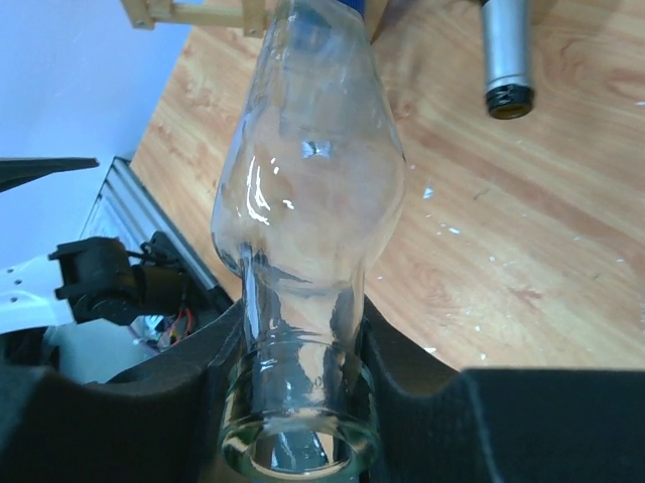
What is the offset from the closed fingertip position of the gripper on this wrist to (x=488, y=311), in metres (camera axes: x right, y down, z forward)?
(0.131, 0.035, 0.179)

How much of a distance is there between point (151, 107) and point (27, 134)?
18.5 centimetres

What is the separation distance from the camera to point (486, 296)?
13.02 inches

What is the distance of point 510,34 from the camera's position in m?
0.253

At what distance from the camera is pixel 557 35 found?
1.055 feet

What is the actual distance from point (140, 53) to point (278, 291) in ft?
2.296

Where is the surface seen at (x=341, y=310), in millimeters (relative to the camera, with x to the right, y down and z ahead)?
(4, 15, 96)

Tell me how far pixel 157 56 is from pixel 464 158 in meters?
0.548

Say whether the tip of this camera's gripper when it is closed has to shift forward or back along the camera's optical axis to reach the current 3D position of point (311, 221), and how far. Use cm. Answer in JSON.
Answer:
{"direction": "back", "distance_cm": 5.2}

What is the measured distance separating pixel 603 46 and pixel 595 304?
0.595ft

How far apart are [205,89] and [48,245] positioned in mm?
417

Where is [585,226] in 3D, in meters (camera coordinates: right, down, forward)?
(0.181, -0.010, 0.296)

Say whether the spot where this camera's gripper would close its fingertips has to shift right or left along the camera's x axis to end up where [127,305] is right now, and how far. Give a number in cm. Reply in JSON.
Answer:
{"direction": "left", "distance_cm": 20.6}

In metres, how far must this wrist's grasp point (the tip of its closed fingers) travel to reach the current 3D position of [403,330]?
0.240

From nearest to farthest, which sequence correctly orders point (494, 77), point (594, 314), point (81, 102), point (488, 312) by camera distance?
point (494, 77) → point (594, 314) → point (488, 312) → point (81, 102)

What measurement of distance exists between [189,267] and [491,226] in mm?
376

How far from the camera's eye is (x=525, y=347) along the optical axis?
1.014 ft

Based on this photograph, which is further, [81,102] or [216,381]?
[81,102]

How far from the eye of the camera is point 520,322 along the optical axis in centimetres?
31.4

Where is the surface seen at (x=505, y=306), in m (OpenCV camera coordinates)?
(0.136, 0.048, 0.322)

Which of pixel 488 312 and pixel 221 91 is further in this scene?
pixel 221 91

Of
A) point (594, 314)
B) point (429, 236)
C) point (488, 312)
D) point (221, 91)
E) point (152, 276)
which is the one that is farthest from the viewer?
point (221, 91)

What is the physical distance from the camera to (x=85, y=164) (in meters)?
0.250

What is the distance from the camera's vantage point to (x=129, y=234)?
0.673 meters

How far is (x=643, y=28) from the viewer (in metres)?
0.288

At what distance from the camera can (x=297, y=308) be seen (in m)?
0.093

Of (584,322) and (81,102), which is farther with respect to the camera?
(81,102)
